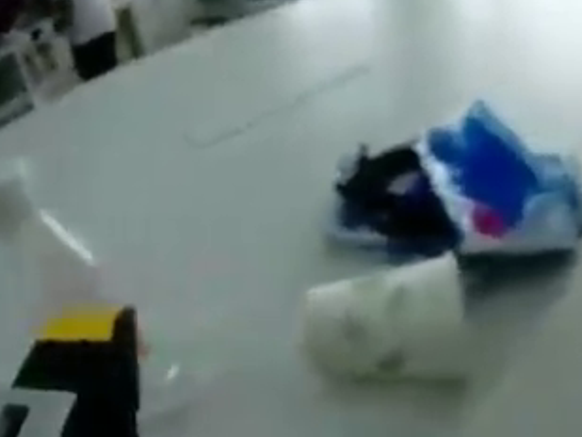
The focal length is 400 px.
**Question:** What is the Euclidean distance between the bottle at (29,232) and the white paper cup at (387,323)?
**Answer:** 44.6 centimeters

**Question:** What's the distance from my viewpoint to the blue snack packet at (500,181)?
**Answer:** 25.0 centimeters

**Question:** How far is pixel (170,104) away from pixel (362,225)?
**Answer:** 44.4 centimeters

